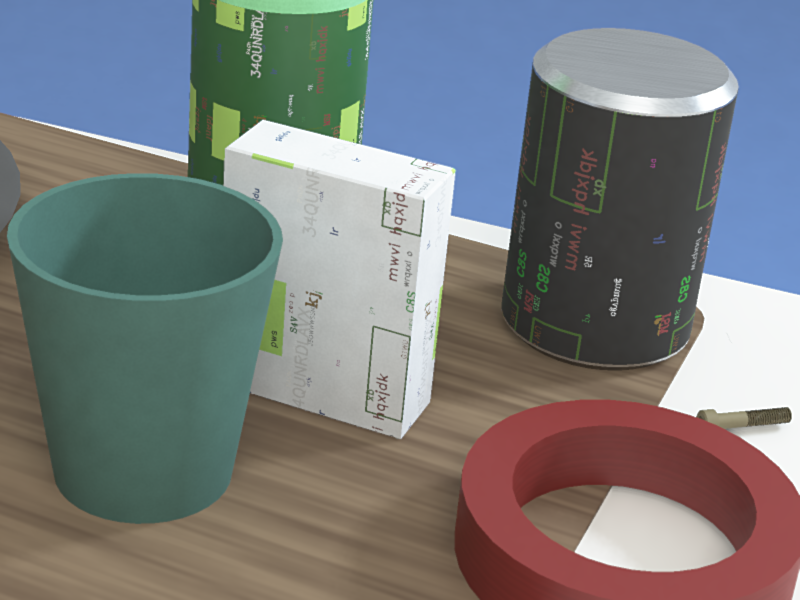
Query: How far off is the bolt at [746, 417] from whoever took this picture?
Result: Approx. 619 mm
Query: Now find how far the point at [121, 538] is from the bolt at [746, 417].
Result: Approx. 227 mm
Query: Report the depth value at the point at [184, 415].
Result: Approx. 521 mm
